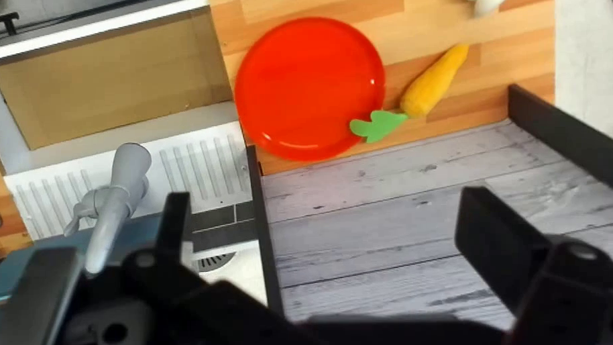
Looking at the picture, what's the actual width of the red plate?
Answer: ~0.180 meters
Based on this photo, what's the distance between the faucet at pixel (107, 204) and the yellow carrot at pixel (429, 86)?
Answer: ~0.391 meters
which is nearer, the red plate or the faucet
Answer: the faucet
